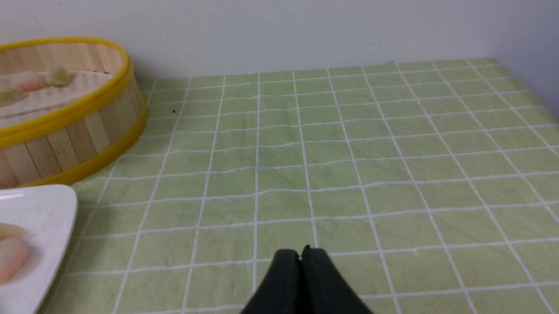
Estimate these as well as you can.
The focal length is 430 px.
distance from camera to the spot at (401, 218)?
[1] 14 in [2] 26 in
[1] 14 in
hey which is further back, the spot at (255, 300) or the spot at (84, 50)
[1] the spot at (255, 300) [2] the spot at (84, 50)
[2] the spot at (84, 50)
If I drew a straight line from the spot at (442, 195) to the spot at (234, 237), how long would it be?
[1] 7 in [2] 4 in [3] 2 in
[1] 7 in
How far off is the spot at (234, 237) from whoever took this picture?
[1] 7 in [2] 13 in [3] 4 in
[2] 13 in
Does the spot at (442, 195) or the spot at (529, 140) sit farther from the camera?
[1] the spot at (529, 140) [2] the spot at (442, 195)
[1] the spot at (529, 140)
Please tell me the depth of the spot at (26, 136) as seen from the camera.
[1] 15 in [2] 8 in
[1] 15 in
